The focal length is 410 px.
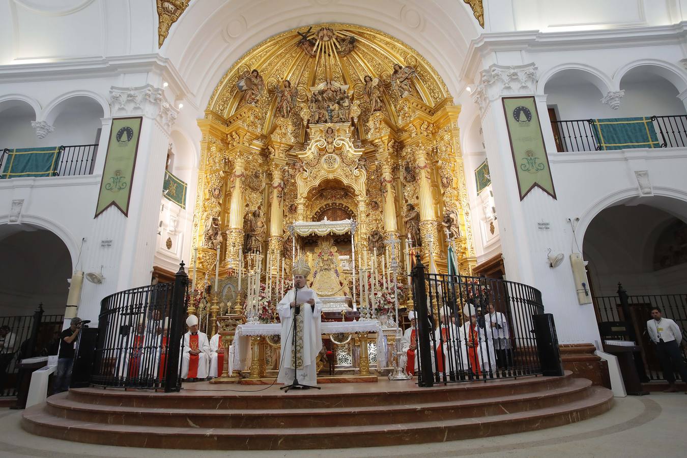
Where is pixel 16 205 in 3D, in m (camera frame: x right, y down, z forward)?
(-8.01, -0.58, 10.04)

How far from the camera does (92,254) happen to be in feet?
31.1

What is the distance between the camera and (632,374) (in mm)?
7395

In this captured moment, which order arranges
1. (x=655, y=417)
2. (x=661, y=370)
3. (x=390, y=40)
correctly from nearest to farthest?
1. (x=655, y=417)
2. (x=661, y=370)
3. (x=390, y=40)

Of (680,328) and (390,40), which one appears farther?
(390,40)

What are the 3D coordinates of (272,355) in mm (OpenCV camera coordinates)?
(-1355, 2414, 7832)

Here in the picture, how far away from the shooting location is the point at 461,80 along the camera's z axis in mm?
12289

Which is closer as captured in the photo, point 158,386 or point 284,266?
point 158,386

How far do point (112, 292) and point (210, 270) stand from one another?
3.90 meters

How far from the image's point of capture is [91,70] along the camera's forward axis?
1125 cm

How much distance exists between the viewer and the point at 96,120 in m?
12.3

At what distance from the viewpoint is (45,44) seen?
1184 centimetres

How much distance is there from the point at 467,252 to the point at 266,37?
10.2m

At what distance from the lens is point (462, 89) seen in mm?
12922

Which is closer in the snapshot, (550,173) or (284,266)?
(550,173)

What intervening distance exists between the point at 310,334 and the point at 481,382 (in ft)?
8.11

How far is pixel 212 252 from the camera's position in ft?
42.5

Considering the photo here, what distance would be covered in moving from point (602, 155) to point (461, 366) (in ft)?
24.1

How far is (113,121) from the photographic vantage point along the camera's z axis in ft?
34.8

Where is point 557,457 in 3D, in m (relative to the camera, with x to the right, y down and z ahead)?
(1.87, 2.00, 3.58)

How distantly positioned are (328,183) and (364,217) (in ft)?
6.46

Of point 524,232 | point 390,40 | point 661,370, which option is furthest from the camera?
point 390,40

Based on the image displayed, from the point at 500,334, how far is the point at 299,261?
3.92 meters
